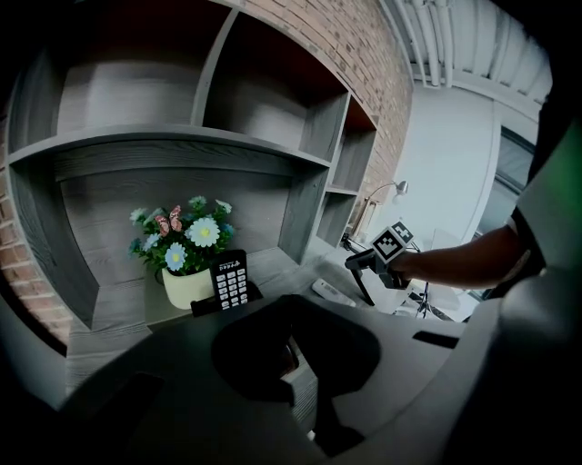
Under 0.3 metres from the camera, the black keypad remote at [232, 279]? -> yes
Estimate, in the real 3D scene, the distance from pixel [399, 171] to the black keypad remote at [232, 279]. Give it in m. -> 2.028 metres
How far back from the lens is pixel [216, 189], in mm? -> 309 millimetres
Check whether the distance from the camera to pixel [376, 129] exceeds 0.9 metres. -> no
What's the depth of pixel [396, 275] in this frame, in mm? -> 279 millimetres
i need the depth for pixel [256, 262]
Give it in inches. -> 17.8 inches
